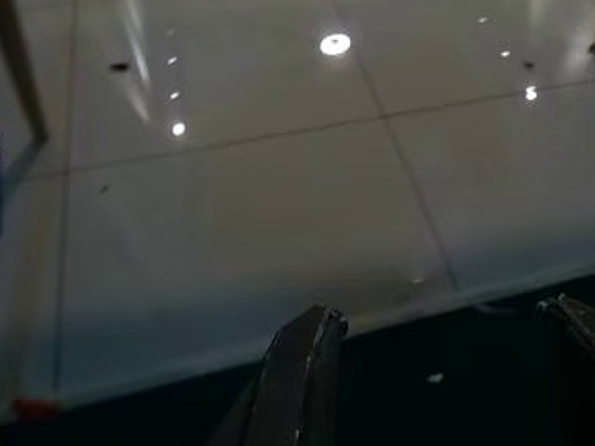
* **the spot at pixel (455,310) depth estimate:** 90.4 centimeters
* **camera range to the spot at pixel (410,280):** 94.9 centimeters
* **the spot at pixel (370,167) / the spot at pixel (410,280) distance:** 23.6 centimeters
